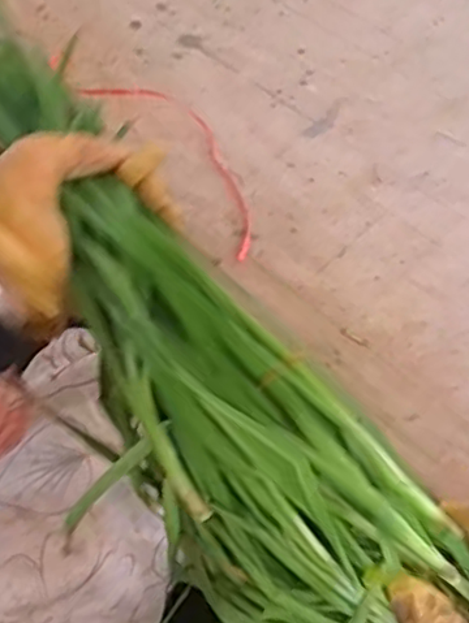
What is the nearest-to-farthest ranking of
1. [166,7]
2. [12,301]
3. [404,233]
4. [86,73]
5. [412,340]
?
1. [12,301]
2. [412,340]
3. [404,233]
4. [86,73]
5. [166,7]

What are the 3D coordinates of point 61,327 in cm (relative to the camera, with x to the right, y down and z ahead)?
(-7.7, 0.7, 33.4)

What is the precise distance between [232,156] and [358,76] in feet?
0.519

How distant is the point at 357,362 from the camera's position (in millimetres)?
488

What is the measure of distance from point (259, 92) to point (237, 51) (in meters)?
0.066

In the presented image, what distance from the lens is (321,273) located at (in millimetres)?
531

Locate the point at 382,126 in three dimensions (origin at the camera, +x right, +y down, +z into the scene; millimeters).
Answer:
(126, -158, 621)

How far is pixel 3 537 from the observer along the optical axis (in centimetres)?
41.0

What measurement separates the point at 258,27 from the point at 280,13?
3.2cm

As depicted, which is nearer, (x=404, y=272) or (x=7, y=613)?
(x=7, y=613)

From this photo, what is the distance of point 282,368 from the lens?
0.310 m

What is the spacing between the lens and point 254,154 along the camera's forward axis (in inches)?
23.40

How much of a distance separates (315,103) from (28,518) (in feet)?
1.350

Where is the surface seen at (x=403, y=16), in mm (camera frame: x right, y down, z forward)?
(165, -289, 707)

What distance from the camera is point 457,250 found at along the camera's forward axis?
1.782ft

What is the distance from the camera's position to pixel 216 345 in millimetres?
319

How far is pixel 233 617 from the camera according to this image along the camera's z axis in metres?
0.324

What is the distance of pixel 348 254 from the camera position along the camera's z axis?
54.1 centimetres

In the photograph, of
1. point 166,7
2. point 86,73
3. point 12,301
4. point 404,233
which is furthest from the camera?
point 166,7

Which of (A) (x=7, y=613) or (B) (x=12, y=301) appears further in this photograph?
(A) (x=7, y=613)

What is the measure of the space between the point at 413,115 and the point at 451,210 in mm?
111

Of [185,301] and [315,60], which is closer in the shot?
[185,301]

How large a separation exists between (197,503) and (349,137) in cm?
40.0
